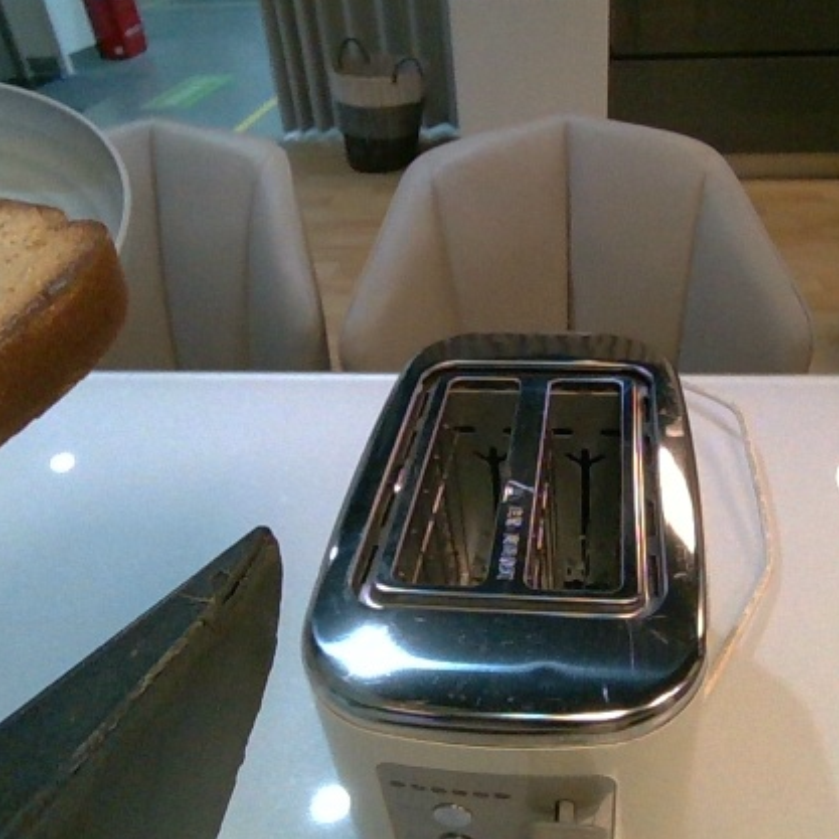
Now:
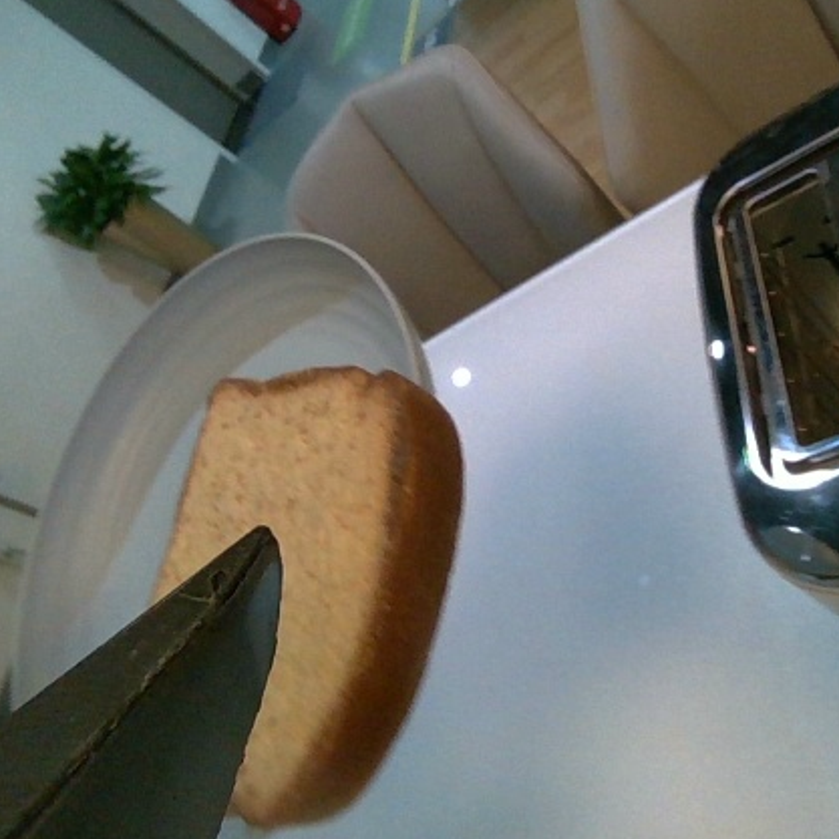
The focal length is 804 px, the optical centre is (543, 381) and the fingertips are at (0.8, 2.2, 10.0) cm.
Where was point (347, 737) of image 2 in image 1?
out of view
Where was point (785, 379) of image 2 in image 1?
[409, 526]
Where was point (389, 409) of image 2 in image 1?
[78, 246]
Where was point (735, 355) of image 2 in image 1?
[380, 485]
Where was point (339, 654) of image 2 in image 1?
out of view
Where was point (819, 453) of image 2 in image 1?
[407, 593]
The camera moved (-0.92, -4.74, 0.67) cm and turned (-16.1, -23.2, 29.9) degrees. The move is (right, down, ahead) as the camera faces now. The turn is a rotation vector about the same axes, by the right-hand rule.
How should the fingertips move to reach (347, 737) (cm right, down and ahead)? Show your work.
In image 1: out of view, so can't triangulate
Depth ≈ 15.8 cm
Right of the camera = (x − centre x) × depth ÷ focal length = (347 − 543) × 15.8 ÷ 804 = -3.9 cm
Down from the camera = (y − centre y) × depth ÷ focal length = (737 − 381) × 15.8 ÷ 804 = 7.0 cm
Offset = (right, down, depth) − fingertips = (-3.9, 7.0, 15.8) − (0.8, 2.2, 10.0) = (-4.7, 4.8, 5.8) cm
Between the fingers? no
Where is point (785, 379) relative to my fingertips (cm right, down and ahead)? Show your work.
In image 1: (409, 526)
Lens distortion: small
With the camera's turn undone = (409, 526) rotated by (16.1, 23.2, -29.9) degrees = (759, 268)
Disparity in y = 268 − 379 = -111 px
Pixels from centre = 268 − 381 = -113 px
Depth = (focal length × move down − pixels from centre × move ahead) ÷ disparity = (804 × (-4.74) − (-113) × 0.67) ÷ (-111) = (-3810.96 − (-75.71)) ÷ (-111) = -3735.25 ÷ (-111) = 33.7 cm
Right of the camera = (x − centre x) × depth ÷ focal length = (785 − 543) × 33.7 ÷ 804 = 10.1 cm
Down from the camera = (y − centre y) × depth ÷ focal length = (379 − 381) × 33.7 ÷ 804 = -0.1 cm
Offset = (right, down, depth) − fingertips = (10.1, -0.1, 33.7) − (0.8, 2.2, 10.0) = (9.3, -2.3, 23.7) cm
Between the fingers? no
